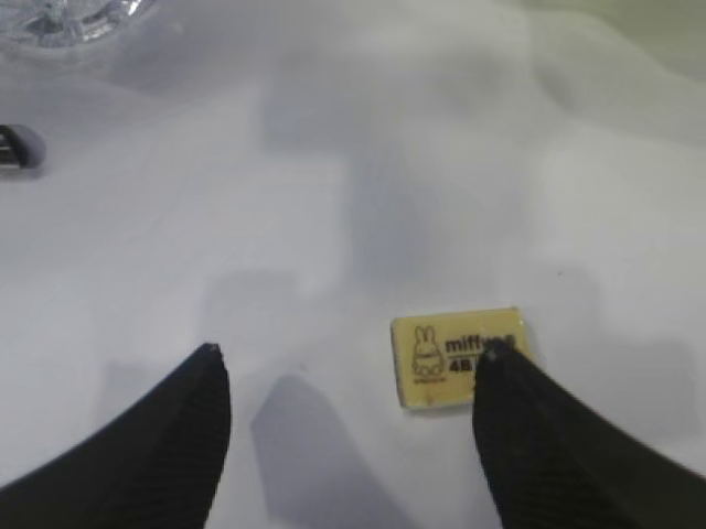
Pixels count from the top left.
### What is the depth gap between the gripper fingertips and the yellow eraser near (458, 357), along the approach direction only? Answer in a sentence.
The along-axis distance from the fingertips to the yellow eraser near (458, 357) works out to 0.8 cm.

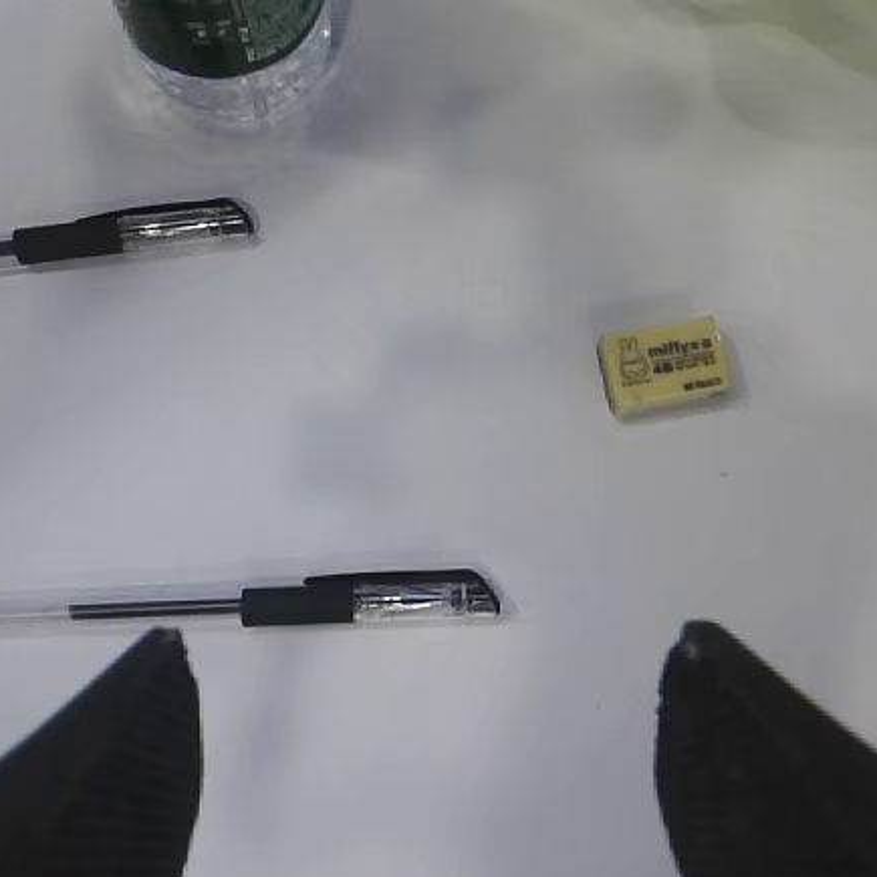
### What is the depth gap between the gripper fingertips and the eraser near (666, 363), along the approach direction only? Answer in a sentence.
The along-axis distance from the fingertips to the eraser near (666, 363) works out to 15.5 cm.

